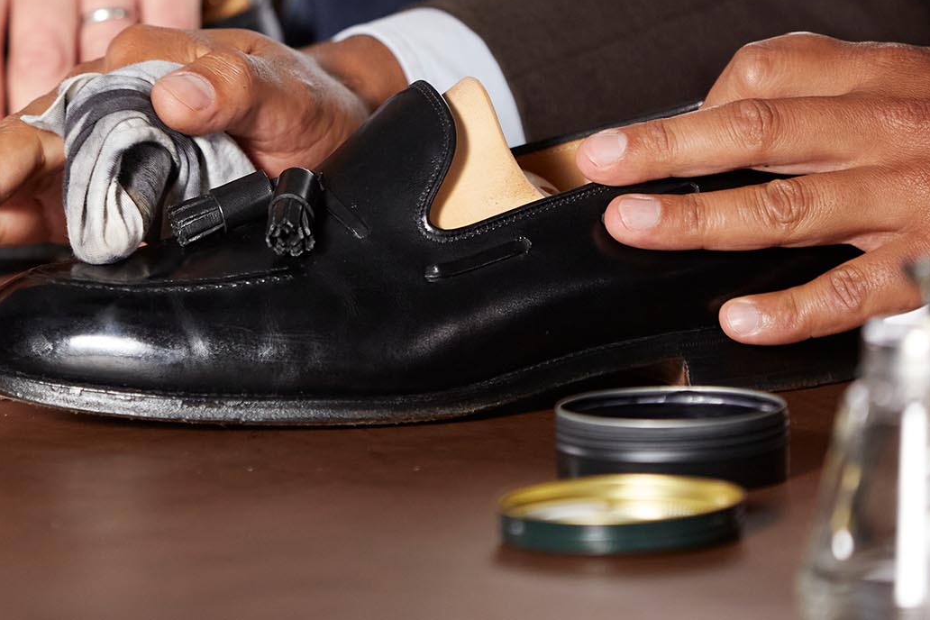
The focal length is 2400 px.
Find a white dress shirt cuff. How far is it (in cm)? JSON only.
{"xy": [443, 58], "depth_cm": 96.1}
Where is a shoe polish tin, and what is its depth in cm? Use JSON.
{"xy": [674, 433], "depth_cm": 63.8}
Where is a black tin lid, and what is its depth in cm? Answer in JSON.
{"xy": [622, 514], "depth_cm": 62.1}
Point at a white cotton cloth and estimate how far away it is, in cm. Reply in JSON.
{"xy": [128, 159], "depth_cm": 78.0}
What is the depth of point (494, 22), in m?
0.984
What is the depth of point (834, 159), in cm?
76.5
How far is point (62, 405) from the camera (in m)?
0.733
